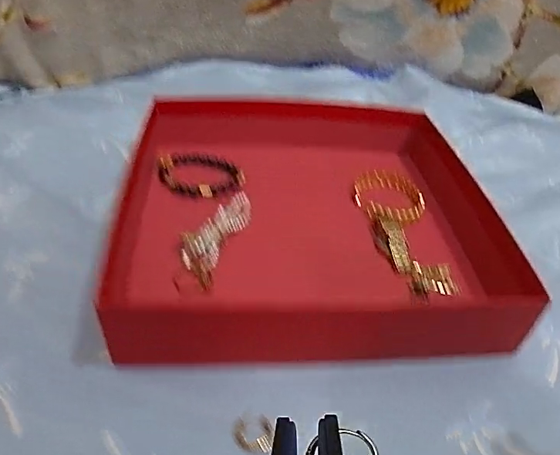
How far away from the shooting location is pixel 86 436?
0.196 m

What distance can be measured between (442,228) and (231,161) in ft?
0.594

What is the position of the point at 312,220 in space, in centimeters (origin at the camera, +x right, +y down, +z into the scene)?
(2.4, -0.5, 34.6)

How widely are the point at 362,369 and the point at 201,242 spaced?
0.127m

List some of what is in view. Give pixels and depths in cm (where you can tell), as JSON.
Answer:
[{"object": "silver ring", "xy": [351, 446]}, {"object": "dark bead bracelet", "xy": [198, 173]}, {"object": "red tray", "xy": [305, 338], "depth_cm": 22.7}, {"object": "watch", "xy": [390, 208], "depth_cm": 36.7}]

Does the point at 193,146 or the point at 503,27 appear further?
the point at 503,27

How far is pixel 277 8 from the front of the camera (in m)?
0.483

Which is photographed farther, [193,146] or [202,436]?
[193,146]

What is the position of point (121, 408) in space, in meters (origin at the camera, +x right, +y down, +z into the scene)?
(-0.079, 0.086, 0.212)

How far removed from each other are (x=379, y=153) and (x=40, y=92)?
0.391 metres

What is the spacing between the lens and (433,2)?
1.540 feet

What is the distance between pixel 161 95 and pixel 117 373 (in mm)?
325

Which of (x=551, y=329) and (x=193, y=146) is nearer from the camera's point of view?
(x=551, y=329)

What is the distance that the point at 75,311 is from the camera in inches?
10.19

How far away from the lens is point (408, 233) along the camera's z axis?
1.132 ft

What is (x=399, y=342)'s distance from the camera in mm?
237

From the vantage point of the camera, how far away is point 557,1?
1.462 feet

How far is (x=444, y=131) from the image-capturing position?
452 mm
